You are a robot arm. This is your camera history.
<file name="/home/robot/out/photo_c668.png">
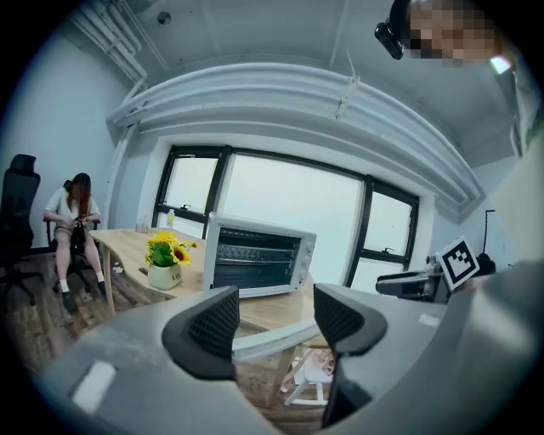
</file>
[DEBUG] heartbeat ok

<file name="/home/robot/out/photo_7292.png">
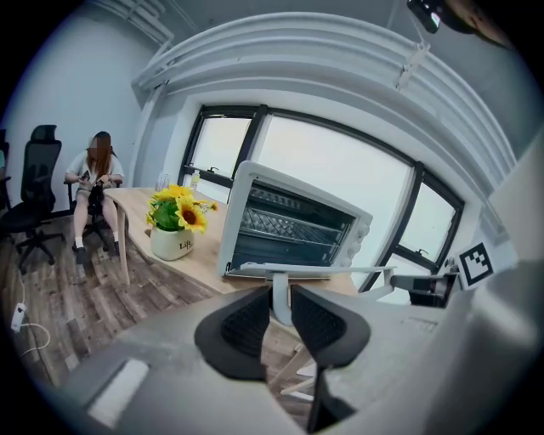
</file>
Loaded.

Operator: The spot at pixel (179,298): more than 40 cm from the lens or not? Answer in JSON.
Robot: {"answer": true}
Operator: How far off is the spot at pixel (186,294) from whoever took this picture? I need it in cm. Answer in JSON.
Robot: {"answer_cm": 80.4}
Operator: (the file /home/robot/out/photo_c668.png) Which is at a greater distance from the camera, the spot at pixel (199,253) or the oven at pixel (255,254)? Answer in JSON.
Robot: {"answer": "spot at pixel (199,253)"}
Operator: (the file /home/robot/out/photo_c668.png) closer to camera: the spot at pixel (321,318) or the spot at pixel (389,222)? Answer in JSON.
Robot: {"answer": "spot at pixel (321,318)"}
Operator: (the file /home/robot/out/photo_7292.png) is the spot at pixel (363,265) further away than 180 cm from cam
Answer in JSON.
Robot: {"answer": false}
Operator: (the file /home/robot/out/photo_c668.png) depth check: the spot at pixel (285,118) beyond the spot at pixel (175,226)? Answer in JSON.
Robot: {"answer": false}
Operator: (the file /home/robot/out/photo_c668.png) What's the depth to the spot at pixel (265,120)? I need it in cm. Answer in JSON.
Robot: {"answer_cm": 105.0}
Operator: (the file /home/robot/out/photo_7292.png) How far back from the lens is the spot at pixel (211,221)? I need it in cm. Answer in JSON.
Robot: {"answer_cm": 57.1}
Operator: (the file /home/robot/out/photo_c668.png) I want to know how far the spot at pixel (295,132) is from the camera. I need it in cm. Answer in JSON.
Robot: {"answer_cm": 103.7}
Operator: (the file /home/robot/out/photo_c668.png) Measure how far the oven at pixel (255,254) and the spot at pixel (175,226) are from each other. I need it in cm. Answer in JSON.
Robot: {"answer_cm": 152.6}
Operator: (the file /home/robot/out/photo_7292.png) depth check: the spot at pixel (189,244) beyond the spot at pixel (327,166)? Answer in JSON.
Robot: {"answer": false}
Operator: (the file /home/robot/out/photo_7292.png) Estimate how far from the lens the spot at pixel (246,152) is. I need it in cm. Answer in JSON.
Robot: {"answer_cm": 116.1}
